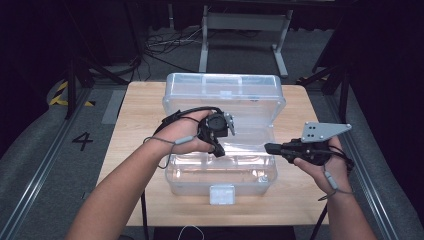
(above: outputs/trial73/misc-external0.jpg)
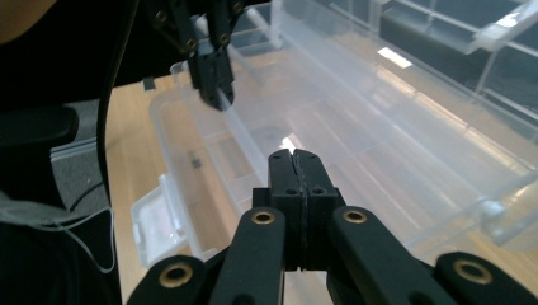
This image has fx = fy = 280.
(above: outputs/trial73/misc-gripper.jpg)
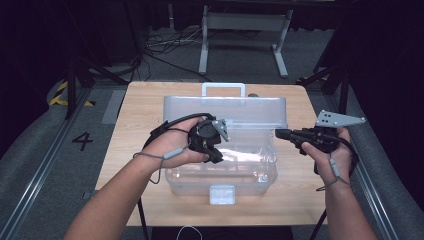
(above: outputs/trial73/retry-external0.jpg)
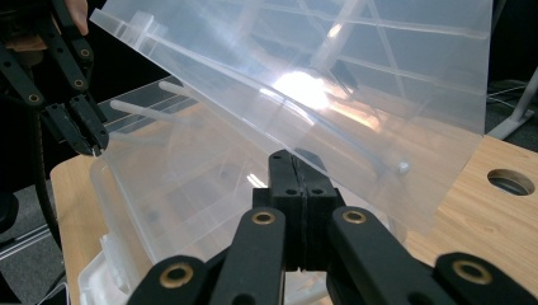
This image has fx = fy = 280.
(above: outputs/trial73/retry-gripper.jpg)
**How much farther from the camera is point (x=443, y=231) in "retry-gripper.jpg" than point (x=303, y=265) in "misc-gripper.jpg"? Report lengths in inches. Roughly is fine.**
9

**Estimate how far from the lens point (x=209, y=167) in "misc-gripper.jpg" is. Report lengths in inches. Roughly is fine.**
15

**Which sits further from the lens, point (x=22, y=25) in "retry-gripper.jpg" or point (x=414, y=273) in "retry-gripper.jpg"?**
point (x=22, y=25) in "retry-gripper.jpg"

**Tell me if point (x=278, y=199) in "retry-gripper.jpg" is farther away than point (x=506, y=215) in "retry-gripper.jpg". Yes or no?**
No

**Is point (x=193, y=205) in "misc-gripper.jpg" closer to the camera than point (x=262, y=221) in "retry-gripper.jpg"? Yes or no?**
No

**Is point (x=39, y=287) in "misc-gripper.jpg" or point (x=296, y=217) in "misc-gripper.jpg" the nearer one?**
point (x=296, y=217) in "misc-gripper.jpg"

